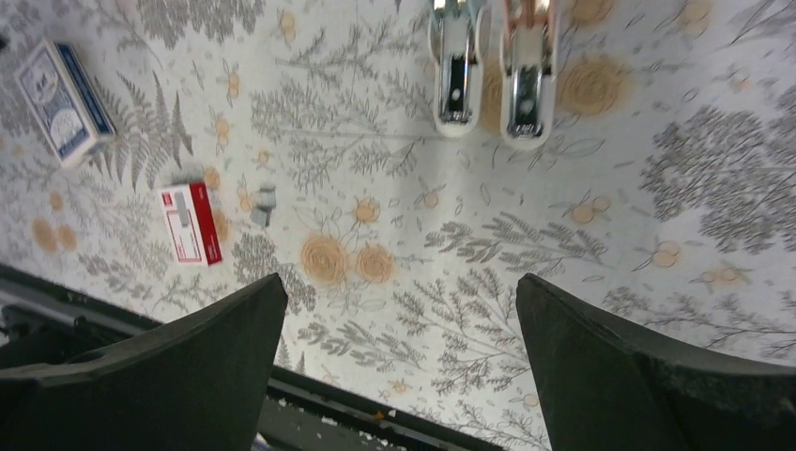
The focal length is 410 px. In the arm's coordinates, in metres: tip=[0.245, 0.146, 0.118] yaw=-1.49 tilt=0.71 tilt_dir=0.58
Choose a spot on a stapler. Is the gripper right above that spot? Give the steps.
Stapler: at (528, 46)
Where the gripper would land: (474, 214)
Offset right in the picture ≈ 0.029 m
Offset up in the picture ≈ 0.091 m
Picture right, in the arm's axes = (cos(yaw), sin(yaw)) = (cos(-1.49), sin(-1.49)) = (0.081, -0.997)
Picture up, in the arm's axes = (-sin(yaw), cos(yaw)) = (0.997, 0.081)
Move = offset right × picture right + offset up × picture up = 0.029 × (0.081, -0.997) + 0.091 × (0.997, 0.081) = (0.093, -0.022) m
New position = tip + move = (0.245, 0.146) + (0.093, -0.022) = (0.338, 0.124) m
Length of the move = √(0.093² + (-0.022)²) = 0.096 m
Lined up (within 0.02 m)? 0.096 ≥ 0.02, so no
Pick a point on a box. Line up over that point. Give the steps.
Box: at (59, 94)
Where the gripper would land: (474, 214)
Offset right in the picture ≈ -0.352 m
Offset up in the picture ≈ 0.082 m
Picture right, in the arm's axes = (cos(yaw), sin(yaw)) = (cos(-1.49), sin(-1.49)) = (0.081, -0.997)
Picture up, in the arm's axes = (-sin(yaw), cos(yaw)) = (0.997, 0.081)
Move = offset right × picture right + offset up × picture up = -0.352 × (0.081, -0.997) + 0.082 × (0.997, 0.081) = (0.053, 0.358) m
New position = tip + move = (0.245, 0.146) + (0.053, 0.358) = (0.298, 0.504) m
Length of the move = √(0.053² + 0.358²) = 0.362 m
Lined up before the move (within 0.02 m)? 0.362 ≥ 0.02, so no
